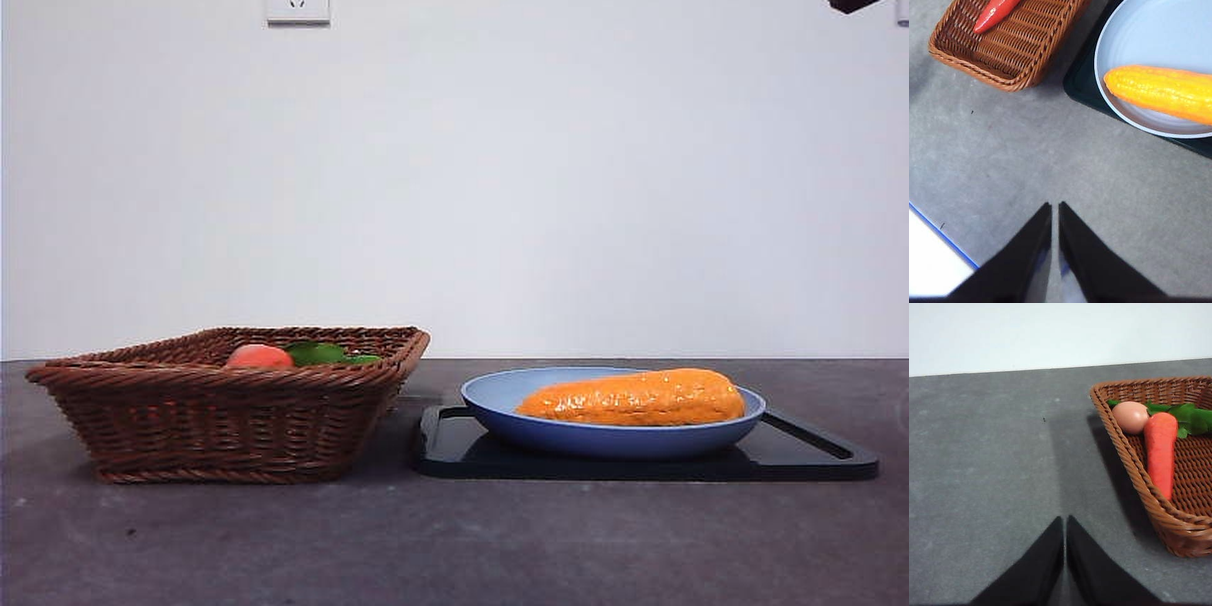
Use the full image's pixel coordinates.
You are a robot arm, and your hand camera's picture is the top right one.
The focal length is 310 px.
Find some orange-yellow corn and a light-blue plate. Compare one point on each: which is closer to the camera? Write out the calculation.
Orange-yellow corn: pixel (1174, 94), depth ≈ 29.0 cm
Light-blue plate: pixel (1186, 21), depth ≈ 35.3 cm
Comparison: 29.0 < 35.3
Closer to the camera: orange-yellow corn
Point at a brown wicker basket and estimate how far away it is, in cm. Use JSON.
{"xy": [1013, 48], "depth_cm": 43.7}
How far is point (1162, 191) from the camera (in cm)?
30.9
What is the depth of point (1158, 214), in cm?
30.4
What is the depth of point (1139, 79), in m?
0.310
